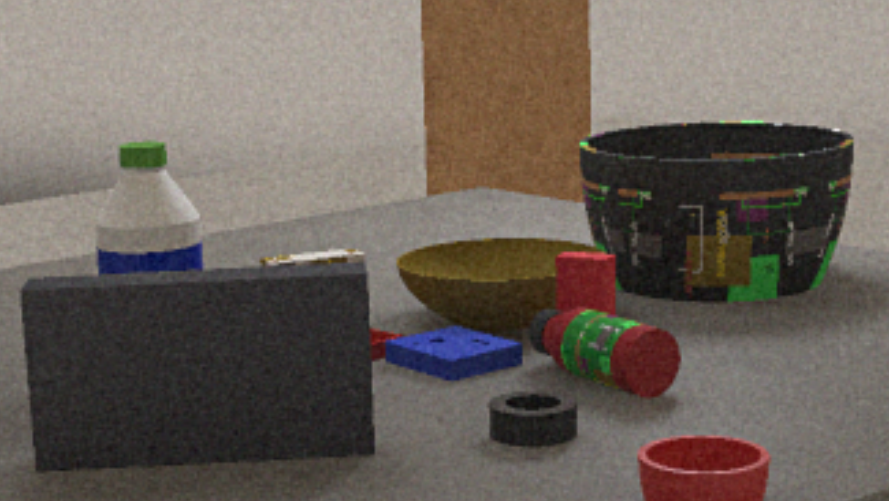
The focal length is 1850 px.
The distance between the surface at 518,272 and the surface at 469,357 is 0.22 m.
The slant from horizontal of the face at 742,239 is 78°.
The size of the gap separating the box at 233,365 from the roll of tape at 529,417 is 0.07 m.
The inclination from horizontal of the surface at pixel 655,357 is 90°.
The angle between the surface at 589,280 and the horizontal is 90°.
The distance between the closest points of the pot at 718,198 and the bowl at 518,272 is 0.03 m.
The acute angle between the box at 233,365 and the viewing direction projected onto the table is 86°.
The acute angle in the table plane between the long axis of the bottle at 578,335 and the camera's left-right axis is 57°.
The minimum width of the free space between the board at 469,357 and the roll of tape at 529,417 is 0.10 m.
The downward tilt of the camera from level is 11°.
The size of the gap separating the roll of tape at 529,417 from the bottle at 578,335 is 0.06 m.
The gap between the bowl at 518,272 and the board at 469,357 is 0.02 m.
